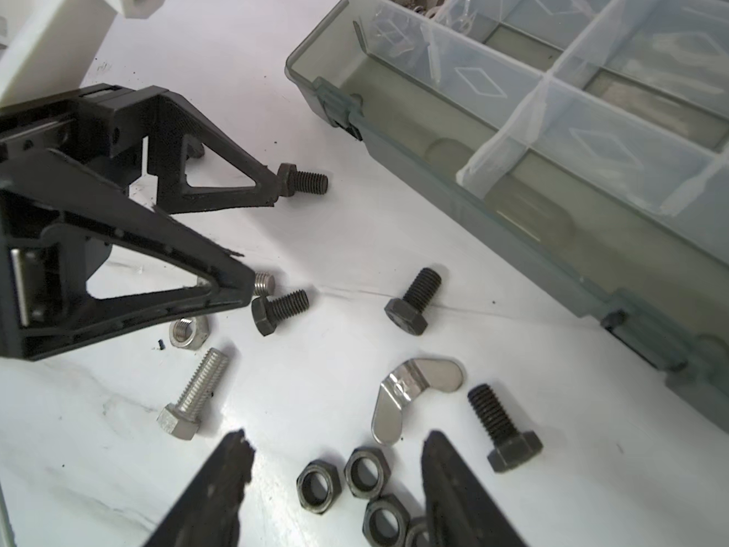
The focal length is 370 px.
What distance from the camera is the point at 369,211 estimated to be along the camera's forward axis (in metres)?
0.248

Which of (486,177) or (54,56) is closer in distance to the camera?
(54,56)

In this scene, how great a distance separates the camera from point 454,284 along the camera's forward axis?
223 mm

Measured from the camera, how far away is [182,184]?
212mm

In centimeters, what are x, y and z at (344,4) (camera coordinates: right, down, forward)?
(-1.4, -17.3, 23.9)

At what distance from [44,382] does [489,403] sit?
327 millimetres

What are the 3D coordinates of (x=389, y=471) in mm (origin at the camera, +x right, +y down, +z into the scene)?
(11, 94, 202)

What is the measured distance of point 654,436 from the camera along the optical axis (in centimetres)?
18.5

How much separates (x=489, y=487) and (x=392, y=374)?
65 mm

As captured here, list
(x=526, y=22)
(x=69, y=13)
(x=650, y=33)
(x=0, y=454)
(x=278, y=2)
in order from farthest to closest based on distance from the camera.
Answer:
(x=278, y=2), (x=0, y=454), (x=526, y=22), (x=650, y=33), (x=69, y=13)

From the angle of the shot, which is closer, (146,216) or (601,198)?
(146,216)

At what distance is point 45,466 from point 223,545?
0.280 meters

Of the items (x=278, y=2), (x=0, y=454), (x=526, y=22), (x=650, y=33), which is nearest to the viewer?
(x=650, y=33)

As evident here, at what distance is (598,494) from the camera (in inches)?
7.26

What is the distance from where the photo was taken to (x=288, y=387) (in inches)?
9.10

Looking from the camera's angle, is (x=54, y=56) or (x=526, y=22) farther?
(x=526, y=22)

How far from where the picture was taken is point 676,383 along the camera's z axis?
0.170 m

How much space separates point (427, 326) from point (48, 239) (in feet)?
0.557

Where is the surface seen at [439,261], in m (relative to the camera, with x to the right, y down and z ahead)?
(0.043, -0.008, 0.228)

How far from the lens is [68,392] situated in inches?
10.70

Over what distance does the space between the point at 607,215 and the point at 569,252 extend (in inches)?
1.09

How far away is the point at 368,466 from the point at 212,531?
14.8cm

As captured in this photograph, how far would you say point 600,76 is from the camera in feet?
0.754
